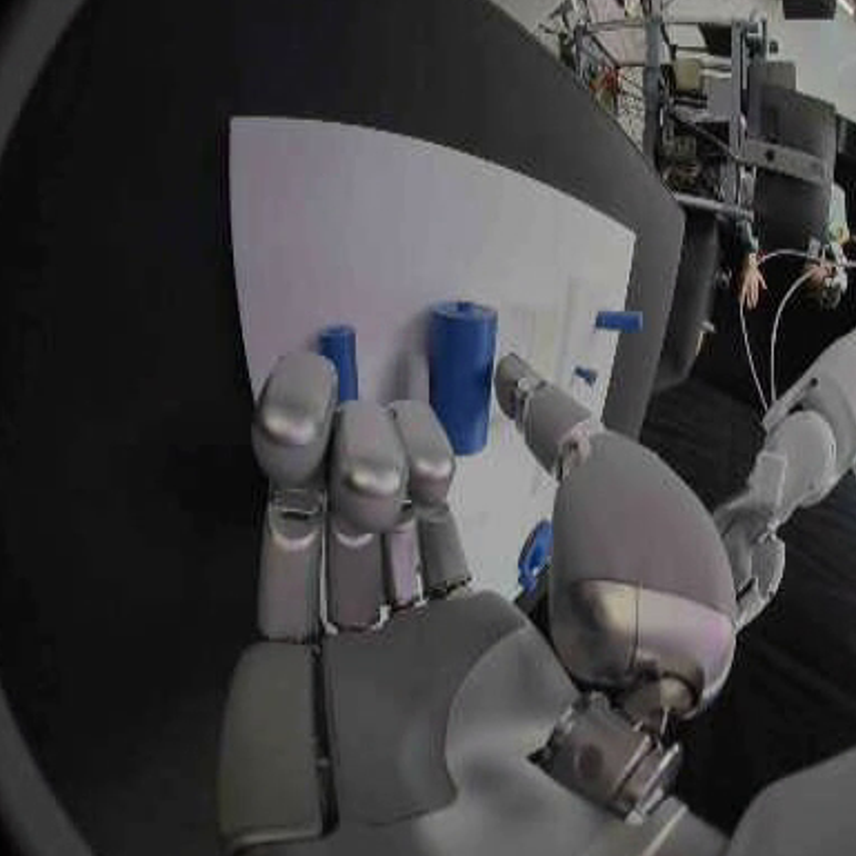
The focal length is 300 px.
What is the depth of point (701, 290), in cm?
109.6
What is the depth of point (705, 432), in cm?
186.8
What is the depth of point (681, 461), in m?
1.577
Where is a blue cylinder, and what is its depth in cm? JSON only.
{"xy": [461, 339], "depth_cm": 12.7}
